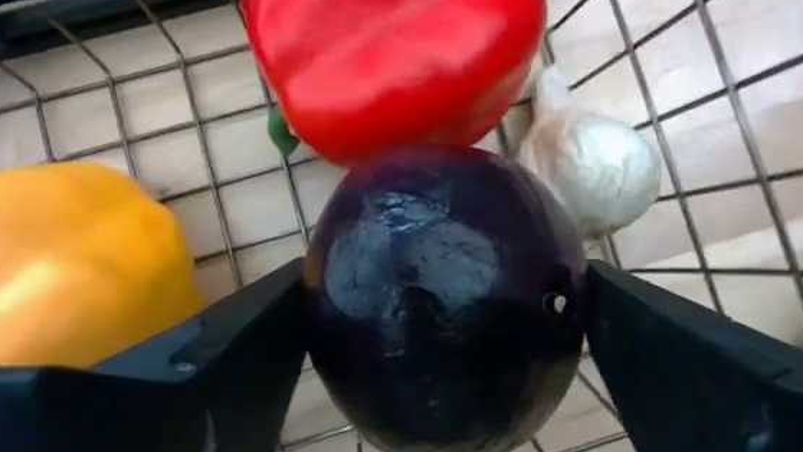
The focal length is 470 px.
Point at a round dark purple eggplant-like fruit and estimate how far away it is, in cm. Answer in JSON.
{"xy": [445, 258], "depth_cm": 8.1}
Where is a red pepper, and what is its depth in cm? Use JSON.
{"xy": [397, 20], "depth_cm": 12.6}
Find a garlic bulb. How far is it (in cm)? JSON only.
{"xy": [583, 151], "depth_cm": 15.0}
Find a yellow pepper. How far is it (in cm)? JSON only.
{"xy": [65, 274], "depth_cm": 12.0}
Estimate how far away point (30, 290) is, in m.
0.117
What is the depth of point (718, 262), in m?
0.189
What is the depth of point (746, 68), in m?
0.206
